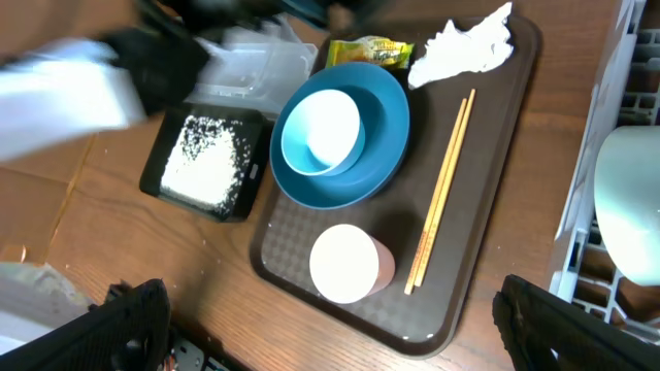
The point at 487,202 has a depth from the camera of 0.36 m.
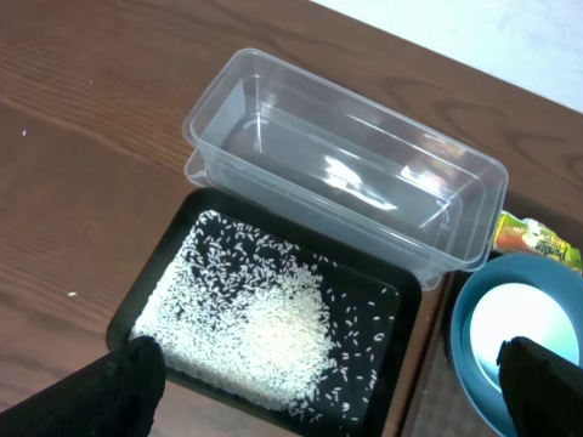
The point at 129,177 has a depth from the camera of 0.48 m.
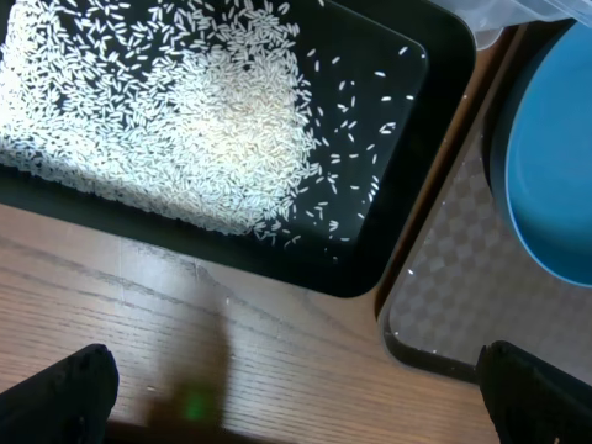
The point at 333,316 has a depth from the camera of 0.32 m.
